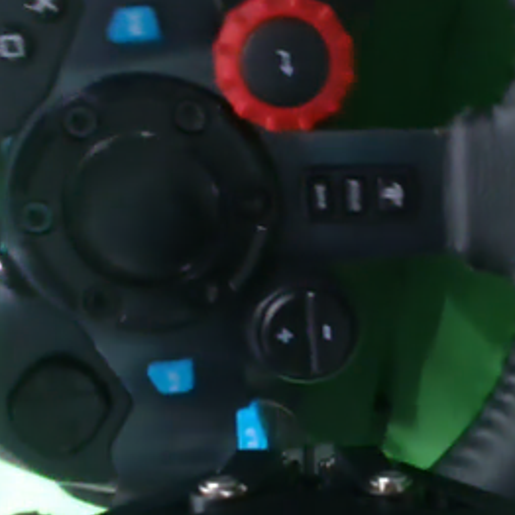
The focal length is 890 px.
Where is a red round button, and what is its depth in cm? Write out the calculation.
Position in the image: (272, 8)
Edges: (217, 64), (352, 56)
Size in the image = sqrt((352 - 217)**2 + (64 - 56)**2) = 135 px
Physical size ~ 3.4 cm
Depth = focal length * physical size / size in the image = 890 * 3.4 / 135 = 22.4 cm
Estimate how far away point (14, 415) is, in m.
0.240
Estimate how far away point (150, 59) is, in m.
0.224
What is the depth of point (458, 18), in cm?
32.8
